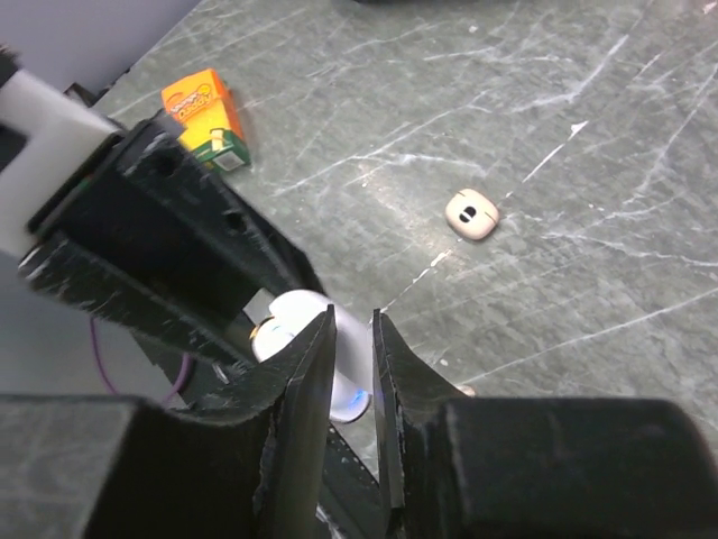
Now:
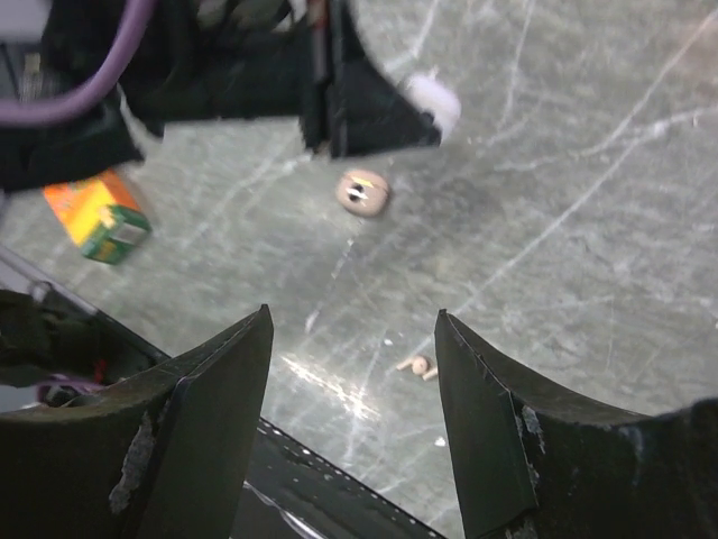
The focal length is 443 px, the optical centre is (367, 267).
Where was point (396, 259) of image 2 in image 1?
[479, 290]
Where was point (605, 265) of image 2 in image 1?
[673, 374]
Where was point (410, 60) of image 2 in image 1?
[562, 101]
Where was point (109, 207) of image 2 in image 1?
[223, 130]
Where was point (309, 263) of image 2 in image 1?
[394, 259]
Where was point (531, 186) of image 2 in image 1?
[633, 274]
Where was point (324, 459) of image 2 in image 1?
[346, 443]
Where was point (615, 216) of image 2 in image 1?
[701, 333]
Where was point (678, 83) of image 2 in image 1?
out of view
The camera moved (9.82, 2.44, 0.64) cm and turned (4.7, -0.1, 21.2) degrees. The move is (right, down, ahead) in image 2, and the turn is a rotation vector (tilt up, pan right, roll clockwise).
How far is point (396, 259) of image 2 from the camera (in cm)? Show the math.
Same point in image 1: (479, 290)
Lens distortion: small
Corrected for the turn = (479, 290) rotated by (-4.7, 0.1, -21.2) degrees = (488, 283)
Disparity in x = 488 − 396 = 92 px
Pixels from centre = 488 − 367 = 121 px
Depth = (focal length × move right − pixels from centre × move ahead) ÷ disparity = (443 × 9.82 − 121 × 0.64) ÷ 92 = (4350.26 − 77.44) ÷ 92 = 4272.82 ÷ 92 = 46.4 cm
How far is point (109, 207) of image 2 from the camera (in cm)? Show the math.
Same point in image 1: (223, 130)
Lens distortion: small
Corrected for the turn = (223, 130) rotated by (-4.7, 0.1, -21.2) degrees = (194, 228)
Disparity in x = 194 − 109 = 85 px
Pixels from centre = 194 − 367 = -173 px
Depth = (focal length × move right − pixels from centre × move ahead) ÷ disparity = (443 × 9.82 − (-173) × 0.64) ÷ 85 = (4350.26 − (-110.72)) ÷ 85 = 4460.98 ÷ 85 = 52.5 cm
